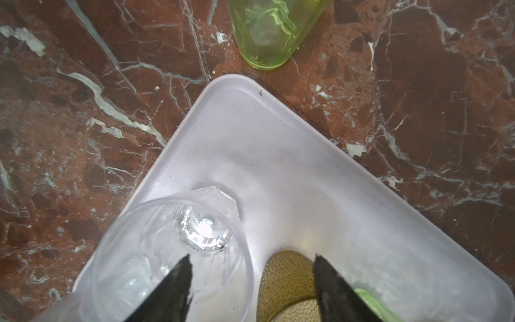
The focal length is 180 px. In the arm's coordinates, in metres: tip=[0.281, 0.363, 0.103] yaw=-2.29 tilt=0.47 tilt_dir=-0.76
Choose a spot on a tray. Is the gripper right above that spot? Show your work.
Tray: pixel (313, 205)
Where the gripper would land: (250, 216)
Gap right in the picture ~ 0.065 m
Gap up in the picture ~ 0.011 m
Picture right, in the arm's axes = (cos(yaw), sin(yaw)) = (cos(-2.29), sin(-2.29)) = (-0.659, -0.752)
Picture up, in the arm's axes = (-sin(yaw), cos(yaw)) = (0.752, -0.659)
Move = gap right * picture right + gap up * picture up = 0.065 * (-0.659, -0.752) + 0.011 * (0.752, -0.659) = (-0.035, -0.056) m
Goal = tip + move = (0.281, 0.363) + (-0.035, -0.056) = (0.246, 0.307) m
Distance to move = sqrt((-0.035)**2 + (-0.056)**2) = 0.066 m
Lined up (within 0.02 m)? 0.066 >= 0.02, so no
